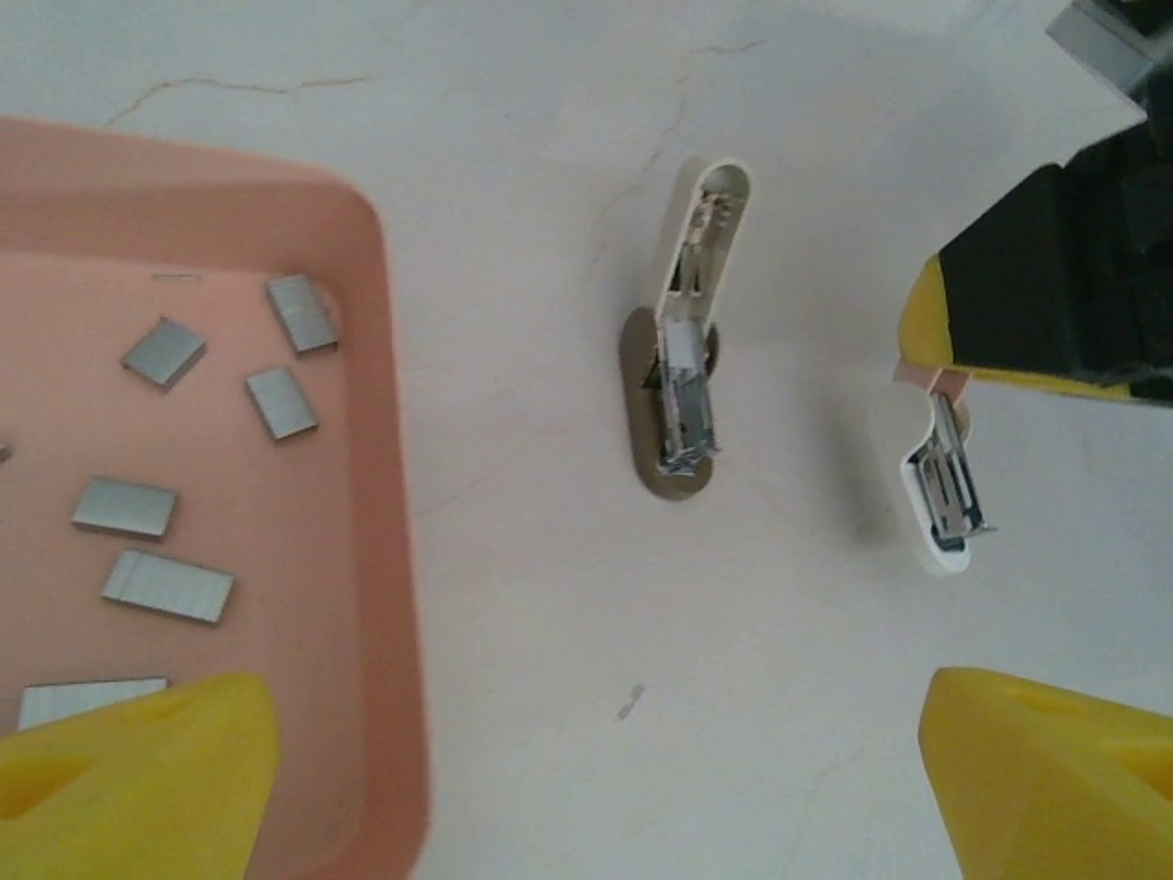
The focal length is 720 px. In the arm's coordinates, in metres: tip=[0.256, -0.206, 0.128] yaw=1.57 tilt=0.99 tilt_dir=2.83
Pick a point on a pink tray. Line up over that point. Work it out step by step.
Pink tray: pixel (123, 230)
Going straight down, the gripper lands at: (419, 756)
Offset right in the image: about -0.098 m
Offset up in the image: about 0.130 m
Image right, in the arm's axes = (cos(yaw), sin(yaw)) = (cos(1.57), sin(1.57)) = (0.001, 1.000)
Image up, in the arm's axes = (-sin(yaw), cos(yaw)) = (-1.000, 0.001)
Move = offset right * image right + offset up * image up = -0.098 * (0.001, 1.000) + 0.130 * (-1.000, 0.001) = (-0.130, -0.098) m
New position = tip + move = (0.256, -0.206) + (-0.130, -0.098) = (0.126, -0.304) m
Distance to move = sqrt((-0.130)^2 + (-0.098)^2) = 0.163 m
Lined up before the move (within 0.02 m)? 0.163 >= 0.02, so no
